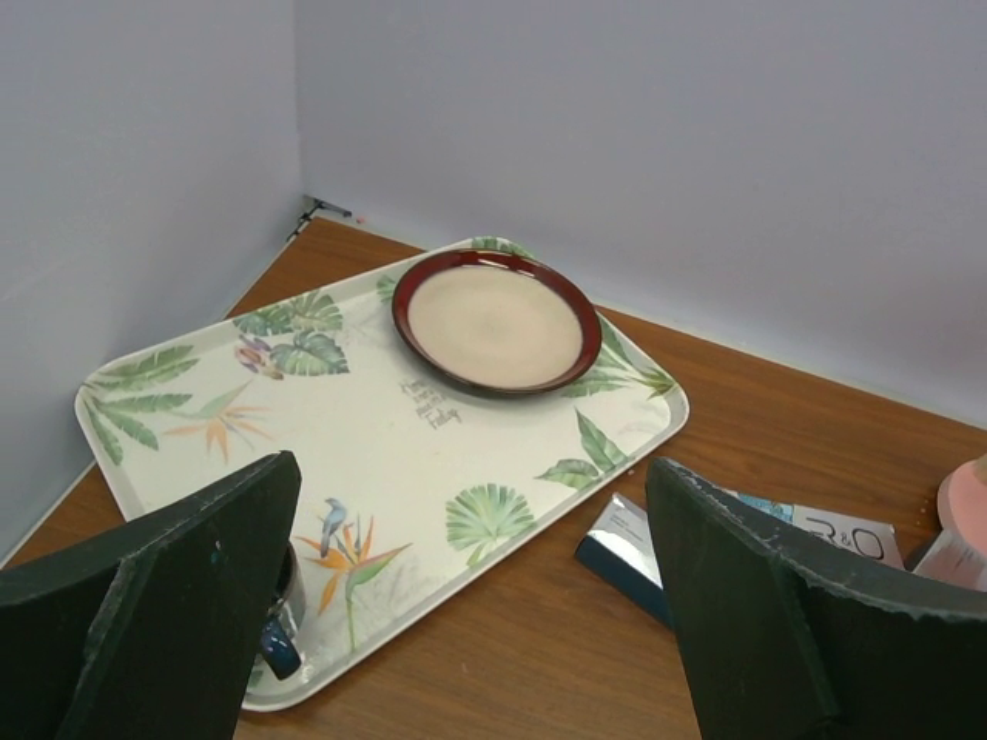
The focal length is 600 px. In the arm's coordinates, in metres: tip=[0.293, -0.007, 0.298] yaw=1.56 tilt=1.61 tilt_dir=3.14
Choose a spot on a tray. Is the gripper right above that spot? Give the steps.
Tray: at (440, 477)
Going straight down, the gripper lands: below the picture
Offset right in the picture: about 0.011 m
Offset up in the picture: about 0.183 m
Picture right, in the arm's axes = (cos(yaw), sin(yaw)) = (cos(1.56), sin(1.56)) = (0.011, 1.000)
Picture up, in the arm's axes = (-sin(yaw), cos(yaw)) = (-1.000, 0.011)
Move = offset right * picture right + offset up * picture up = 0.011 * (0.011, 1.000) + 0.183 * (-1.000, 0.011) = (-0.183, 0.013) m
Target = tip + move = (0.293, -0.007) + (-0.183, 0.013) = (0.110, 0.006) m
Length of the move = sqrt((-0.183)^2 + 0.013^2) = 0.183 m
Lined up (within 0.02 m)? 0.183 >= 0.02, so no
